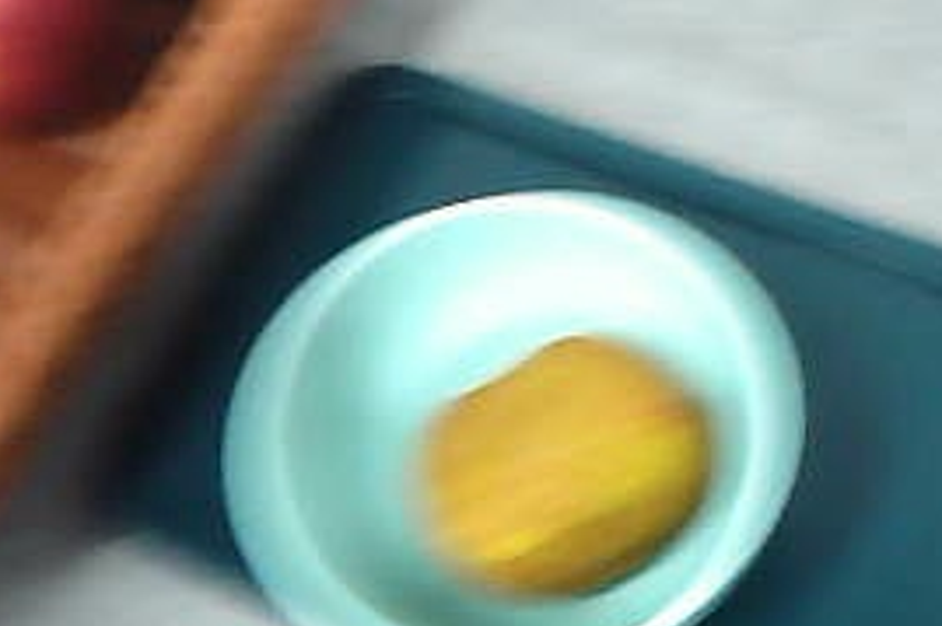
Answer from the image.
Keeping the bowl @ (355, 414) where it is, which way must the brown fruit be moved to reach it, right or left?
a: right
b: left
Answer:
b: left
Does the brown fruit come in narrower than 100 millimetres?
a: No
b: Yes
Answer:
b: Yes
